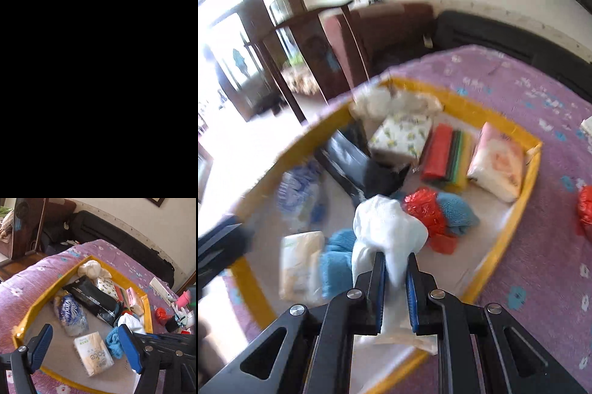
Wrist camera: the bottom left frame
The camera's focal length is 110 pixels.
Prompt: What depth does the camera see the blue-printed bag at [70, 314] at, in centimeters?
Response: Approximately 17.7 cm.

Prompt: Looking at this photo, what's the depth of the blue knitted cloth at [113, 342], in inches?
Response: Approximately 6.6 in.

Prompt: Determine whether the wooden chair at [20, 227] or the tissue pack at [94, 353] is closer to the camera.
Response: The tissue pack.

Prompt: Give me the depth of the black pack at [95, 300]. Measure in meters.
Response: Approximately 0.224 m.

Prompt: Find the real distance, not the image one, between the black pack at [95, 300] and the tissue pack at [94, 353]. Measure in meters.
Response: Approximately 0.103 m.

